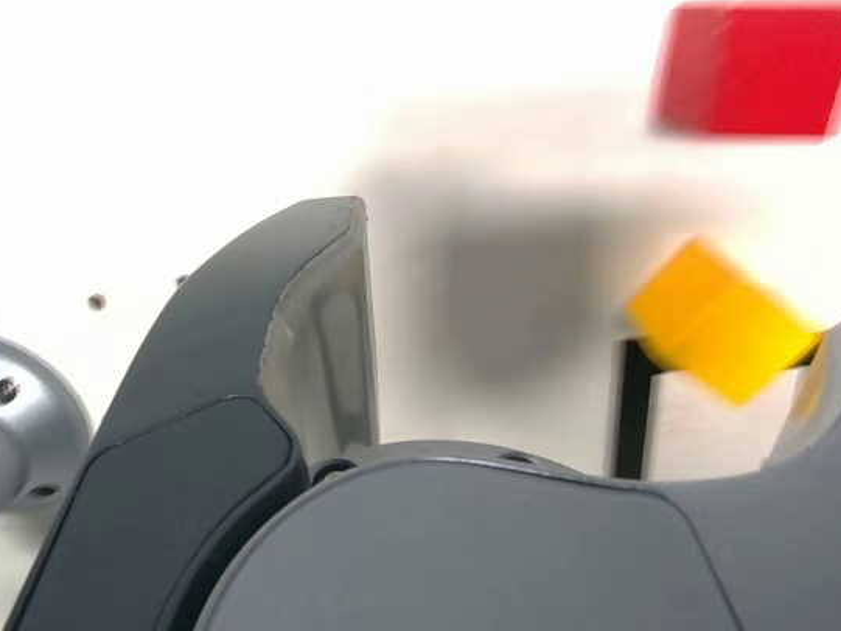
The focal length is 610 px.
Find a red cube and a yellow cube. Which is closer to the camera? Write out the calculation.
Red cube: pixel (757, 67), depth ≈ 17.8 cm
Yellow cube: pixel (718, 317), depth ≈ 21.1 cm
Compare the depths: 17.8 < 21.1
Closer: red cube
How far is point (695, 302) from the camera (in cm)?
21.8
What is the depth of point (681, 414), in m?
0.27
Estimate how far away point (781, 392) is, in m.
0.26
